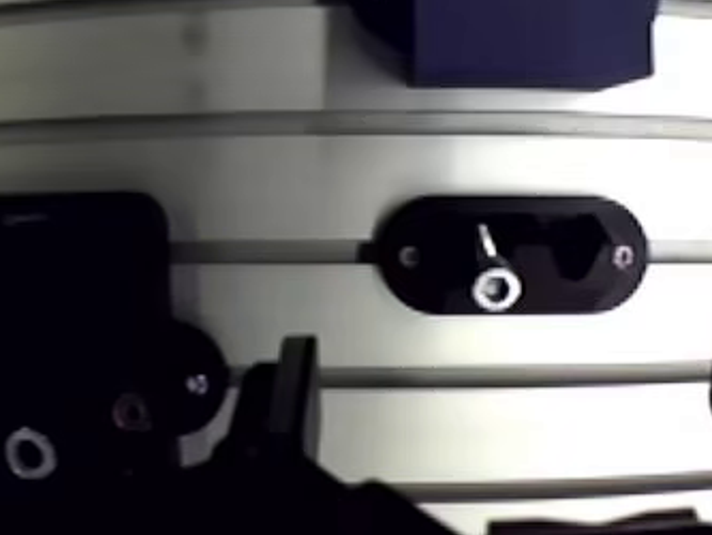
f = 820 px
Q: What distance is pixel 289,422 from the camera at?
A: The distance between the camera and pixel 289,422 comes out to 134 mm.
Q: Estimate how far pixel 289,422 lies from pixel 480,236 in the physical scene.
A: Measured in 3D, the distance from pixel 480,236 to pixel 289,422 is 176 mm.
Q: Distance of pixel 313,142 from the lens?
A: From where the picture was taken, pixel 313,142 is about 312 mm away.
Q: What's the distance from my viewpoint to pixel 488,510?
A: Pixel 488,510 has a depth from the camera of 332 mm.
